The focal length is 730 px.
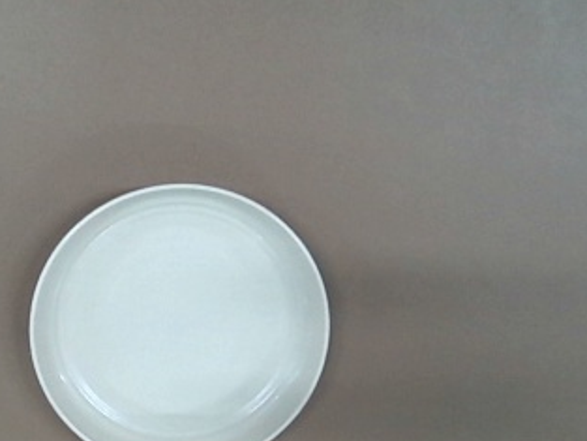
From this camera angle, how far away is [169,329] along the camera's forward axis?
487mm

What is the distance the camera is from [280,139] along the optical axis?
0.491 metres

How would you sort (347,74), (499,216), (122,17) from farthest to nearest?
(499,216)
(347,74)
(122,17)

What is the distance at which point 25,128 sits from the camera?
1.494ft

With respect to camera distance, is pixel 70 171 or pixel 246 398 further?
pixel 246 398

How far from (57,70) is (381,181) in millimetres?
224

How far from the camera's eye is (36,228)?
0.465m

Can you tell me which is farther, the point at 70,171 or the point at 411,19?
the point at 411,19

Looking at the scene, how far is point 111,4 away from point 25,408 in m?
0.276

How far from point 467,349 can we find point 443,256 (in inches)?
2.86

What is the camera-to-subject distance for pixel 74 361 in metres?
0.473

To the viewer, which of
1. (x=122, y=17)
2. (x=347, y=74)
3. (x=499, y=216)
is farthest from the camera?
(x=499, y=216)

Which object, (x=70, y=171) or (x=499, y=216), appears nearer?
(x=70, y=171)

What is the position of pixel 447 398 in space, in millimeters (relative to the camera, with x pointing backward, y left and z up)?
(-541, -111, -131)

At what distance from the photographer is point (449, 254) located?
52.6 centimetres

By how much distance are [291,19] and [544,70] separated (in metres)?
0.172

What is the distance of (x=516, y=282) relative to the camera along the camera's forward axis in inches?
21.20

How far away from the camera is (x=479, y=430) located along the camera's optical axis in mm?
550

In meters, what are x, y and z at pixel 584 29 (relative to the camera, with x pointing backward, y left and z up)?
(-0.522, -0.185, 0.121)

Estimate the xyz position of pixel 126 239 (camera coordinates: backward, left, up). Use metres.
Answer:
(-0.472, 0.110, -0.012)

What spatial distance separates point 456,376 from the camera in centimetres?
54.0

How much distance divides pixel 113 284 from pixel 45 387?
83mm

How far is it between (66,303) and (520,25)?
1.135ft
